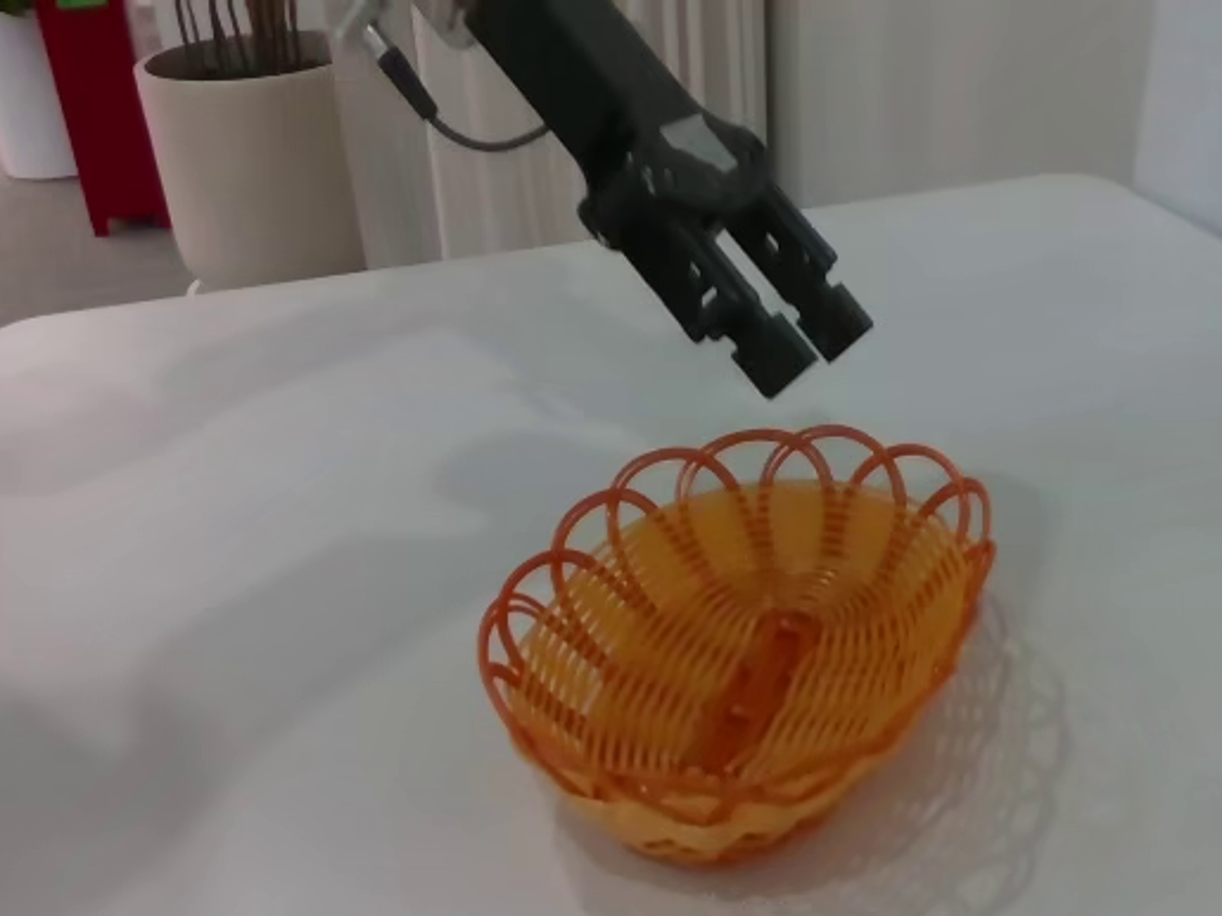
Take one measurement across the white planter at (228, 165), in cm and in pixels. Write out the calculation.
True size ≈ 22.5 cm
Opposite edges: (160, 177), (340, 146)
Apparent size = √((340 - 160)² + (177 - 146)²) = 183 px
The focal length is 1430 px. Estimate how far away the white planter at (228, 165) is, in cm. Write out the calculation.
Depth = focal length · true size / apparent size = 1430 · 22.5 / 183 = 175.8 cm
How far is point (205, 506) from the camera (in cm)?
51.2
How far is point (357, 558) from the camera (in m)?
0.475
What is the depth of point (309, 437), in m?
0.556
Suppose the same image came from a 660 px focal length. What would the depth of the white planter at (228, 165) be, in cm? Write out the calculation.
Depth = focal length · true size / apparent size = 660 · 22.5 / 183 = 81.1 cm
